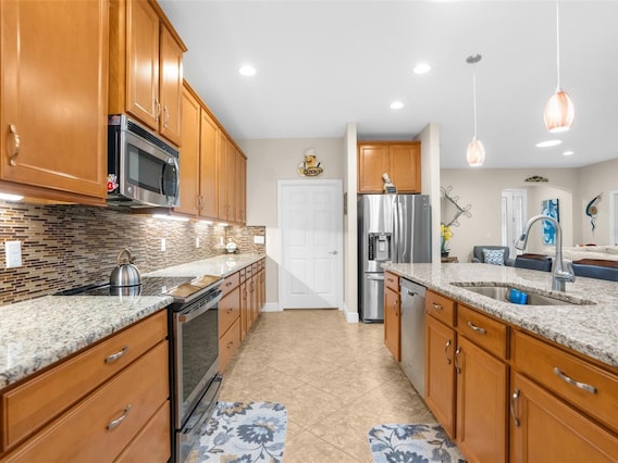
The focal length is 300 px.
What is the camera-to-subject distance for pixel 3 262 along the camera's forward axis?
118cm

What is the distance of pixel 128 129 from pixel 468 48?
2.58 meters

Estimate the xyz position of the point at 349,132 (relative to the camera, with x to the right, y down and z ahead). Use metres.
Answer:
(0.54, -1.33, 4.03)

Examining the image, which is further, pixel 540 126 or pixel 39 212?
pixel 540 126

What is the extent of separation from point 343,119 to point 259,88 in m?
1.27

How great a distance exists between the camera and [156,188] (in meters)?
1.68

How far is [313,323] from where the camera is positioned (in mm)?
3940

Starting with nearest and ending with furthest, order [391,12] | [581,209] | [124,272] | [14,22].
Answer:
1. [14,22]
2. [124,272]
3. [391,12]
4. [581,209]

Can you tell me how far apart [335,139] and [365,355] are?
124 inches

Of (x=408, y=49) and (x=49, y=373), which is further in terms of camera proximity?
(x=408, y=49)

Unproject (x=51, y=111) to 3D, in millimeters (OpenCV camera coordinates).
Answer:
(-904, -422, 1034)

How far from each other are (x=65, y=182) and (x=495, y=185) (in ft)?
26.5

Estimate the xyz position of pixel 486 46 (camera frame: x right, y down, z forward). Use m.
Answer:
(1.42, -1.49, 2.43)

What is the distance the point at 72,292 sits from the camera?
1474 mm

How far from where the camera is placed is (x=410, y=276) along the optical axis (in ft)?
7.05

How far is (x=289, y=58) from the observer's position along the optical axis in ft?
8.33

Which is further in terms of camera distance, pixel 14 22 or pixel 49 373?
pixel 14 22

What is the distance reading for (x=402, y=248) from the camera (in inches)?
158

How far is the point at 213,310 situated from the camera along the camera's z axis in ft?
6.57

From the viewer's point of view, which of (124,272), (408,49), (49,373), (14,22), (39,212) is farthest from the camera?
(408,49)

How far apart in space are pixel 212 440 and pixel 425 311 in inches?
58.6

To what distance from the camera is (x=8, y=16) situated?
870 mm

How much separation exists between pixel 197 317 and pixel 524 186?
813 centimetres
